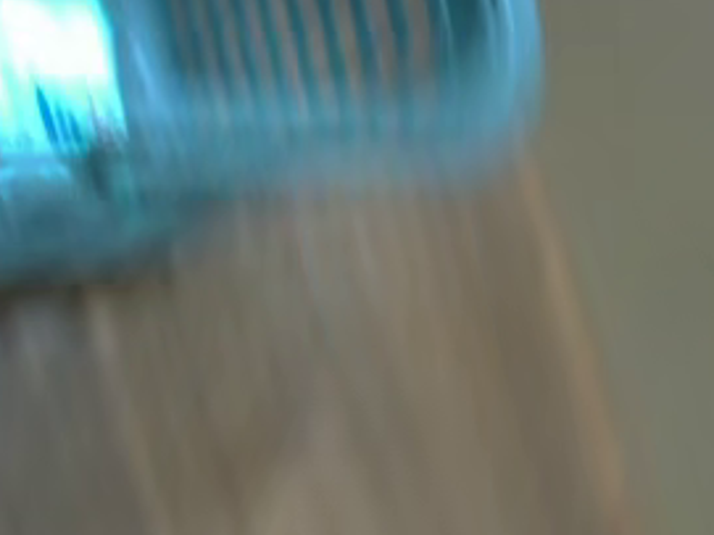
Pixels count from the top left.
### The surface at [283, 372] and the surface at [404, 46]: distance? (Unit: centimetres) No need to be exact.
26

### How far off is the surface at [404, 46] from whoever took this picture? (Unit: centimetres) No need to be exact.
36

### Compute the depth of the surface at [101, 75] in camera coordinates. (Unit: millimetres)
485

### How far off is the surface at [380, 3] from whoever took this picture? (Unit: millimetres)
375

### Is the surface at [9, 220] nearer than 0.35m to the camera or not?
no

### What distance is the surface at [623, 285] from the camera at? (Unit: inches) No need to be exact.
26

